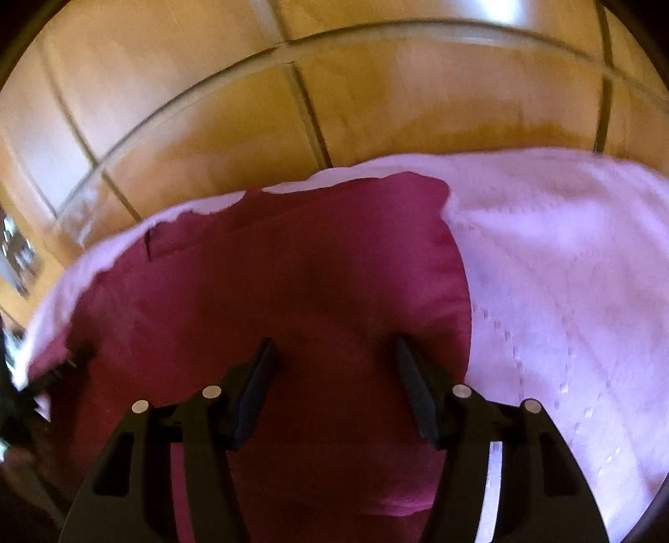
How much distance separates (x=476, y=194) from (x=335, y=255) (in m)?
0.12

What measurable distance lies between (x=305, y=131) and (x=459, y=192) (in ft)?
0.57

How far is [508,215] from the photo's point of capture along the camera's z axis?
14.1 cm

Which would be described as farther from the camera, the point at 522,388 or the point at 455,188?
the point at 455,188

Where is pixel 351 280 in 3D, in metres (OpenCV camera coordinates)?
(0.009, 0.000, 0.127)

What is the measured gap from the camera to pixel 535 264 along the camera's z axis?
0.11 m

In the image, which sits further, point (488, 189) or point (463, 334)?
point (488, 189)

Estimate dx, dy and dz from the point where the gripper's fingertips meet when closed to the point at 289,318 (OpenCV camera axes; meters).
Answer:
(-0.023, -0.017, 0.001)

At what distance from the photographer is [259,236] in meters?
0.16

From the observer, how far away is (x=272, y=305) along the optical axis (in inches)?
5.34

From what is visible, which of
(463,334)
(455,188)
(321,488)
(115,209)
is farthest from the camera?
(115,209)

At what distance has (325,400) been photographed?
10.5 centimetres

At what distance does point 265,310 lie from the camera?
0.14m

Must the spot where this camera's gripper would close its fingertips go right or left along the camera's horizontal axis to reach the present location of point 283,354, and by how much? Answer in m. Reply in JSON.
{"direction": "left", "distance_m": 0.025}

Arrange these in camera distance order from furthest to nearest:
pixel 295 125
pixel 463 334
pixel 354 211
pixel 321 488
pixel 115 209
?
pixel 115 209
pixel 295 125
pixel 354 211
pixel 463 334
pixel 321 488

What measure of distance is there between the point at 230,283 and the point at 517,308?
0.529 ft

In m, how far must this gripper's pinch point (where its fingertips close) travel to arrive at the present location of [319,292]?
0.03

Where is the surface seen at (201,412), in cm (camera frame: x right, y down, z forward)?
(-4.0, 4.1, 6.4)

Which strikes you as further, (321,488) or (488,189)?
(488,189)

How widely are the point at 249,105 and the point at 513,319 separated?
299 millimetres

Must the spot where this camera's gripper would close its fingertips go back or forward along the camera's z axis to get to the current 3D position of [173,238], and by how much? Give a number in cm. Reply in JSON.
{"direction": "forward", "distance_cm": 7.8}

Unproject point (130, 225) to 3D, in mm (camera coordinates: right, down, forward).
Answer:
(-404, -108, 393)

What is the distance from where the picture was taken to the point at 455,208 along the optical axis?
15.8cm

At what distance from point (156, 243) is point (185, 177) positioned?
149 mm

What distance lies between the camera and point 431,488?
7.2 centimetres

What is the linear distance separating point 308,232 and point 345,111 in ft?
0.54

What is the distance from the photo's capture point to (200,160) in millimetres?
282
